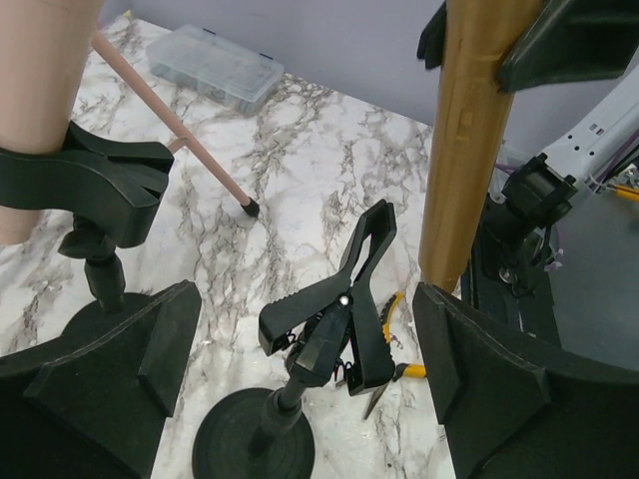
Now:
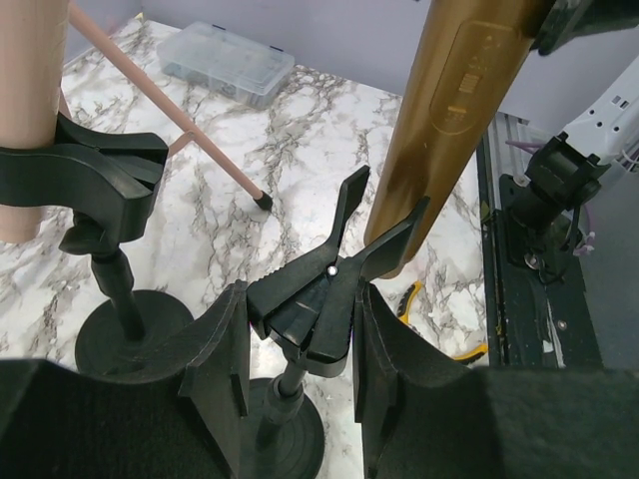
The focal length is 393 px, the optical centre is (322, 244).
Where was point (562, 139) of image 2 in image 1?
[542, 159]
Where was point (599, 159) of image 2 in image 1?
[575, 180]
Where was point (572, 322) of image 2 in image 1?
[541, 334]
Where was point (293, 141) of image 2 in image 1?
[280, 149]
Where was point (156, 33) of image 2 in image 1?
[144, 32]
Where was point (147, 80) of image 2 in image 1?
[141, 82]
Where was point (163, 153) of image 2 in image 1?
[168, 162]
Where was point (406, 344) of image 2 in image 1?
on the gripper
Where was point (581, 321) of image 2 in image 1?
[549, 334]
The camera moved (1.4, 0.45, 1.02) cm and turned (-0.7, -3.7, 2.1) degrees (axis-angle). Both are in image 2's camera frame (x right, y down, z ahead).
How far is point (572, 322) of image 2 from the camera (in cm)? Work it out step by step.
Same point in image 1: (541, 334)
Lens distortion: small
With the camera's turn undone = (541, 334) rotated by (0.7, 3.7, -2.1) degrees = (578, 324)
Parallax in x = 578 - 572 = 6 px, too small to triangulate
Depth ≈ 50.7 cm
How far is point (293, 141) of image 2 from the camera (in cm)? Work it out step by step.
Same point in image 1: (280, 149)
Lens distortion: small
With the camera's turn undone = (280, 149) rotated by (0.7, 3.7, -2.1) degrees = (302, 146)
Parallax in x = 302 - 293 = 9 px, too small to triangulate
Depth ≈ 62.8 cm
